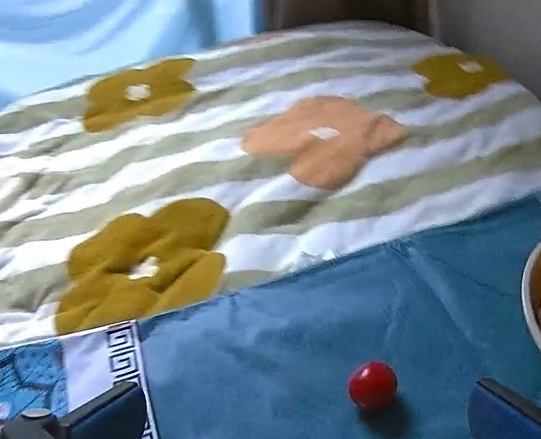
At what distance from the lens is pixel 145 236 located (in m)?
0.769

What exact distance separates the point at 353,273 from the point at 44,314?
1.622 ft

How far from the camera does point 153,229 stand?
0.775 meters

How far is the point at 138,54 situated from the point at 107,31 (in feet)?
0.409

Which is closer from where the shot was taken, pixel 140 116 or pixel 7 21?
pixel 140 116

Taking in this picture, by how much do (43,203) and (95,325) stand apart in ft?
1.108

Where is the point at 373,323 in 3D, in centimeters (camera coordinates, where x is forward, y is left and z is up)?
(37.7, -7.7, -7.8)

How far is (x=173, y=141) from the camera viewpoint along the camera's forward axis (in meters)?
0.967

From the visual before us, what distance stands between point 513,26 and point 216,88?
2.543 ft

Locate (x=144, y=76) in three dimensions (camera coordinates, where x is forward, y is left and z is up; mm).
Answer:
(1173, 301, 343)

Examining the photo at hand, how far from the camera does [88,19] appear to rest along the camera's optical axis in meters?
1.394

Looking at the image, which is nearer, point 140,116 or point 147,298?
point 147,298

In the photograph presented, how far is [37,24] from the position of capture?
133.8 centimetres

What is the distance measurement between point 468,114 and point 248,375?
0.781 metres

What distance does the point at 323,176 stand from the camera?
847 millimetres

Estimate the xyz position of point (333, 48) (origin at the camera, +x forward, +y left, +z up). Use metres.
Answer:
(1.206, -0.148, 0.420)

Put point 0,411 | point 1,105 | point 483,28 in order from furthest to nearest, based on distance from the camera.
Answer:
point 1,105 > point 483,28 > point 0,411

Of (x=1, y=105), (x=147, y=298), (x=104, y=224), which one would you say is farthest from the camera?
(x=1, y=105)

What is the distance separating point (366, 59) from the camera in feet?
3.811

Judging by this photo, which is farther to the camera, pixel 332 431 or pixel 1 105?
pixel 1 105

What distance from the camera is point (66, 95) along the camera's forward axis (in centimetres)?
116.5

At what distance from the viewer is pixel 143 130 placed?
101.6cm

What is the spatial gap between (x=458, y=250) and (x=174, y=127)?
2.341 feet
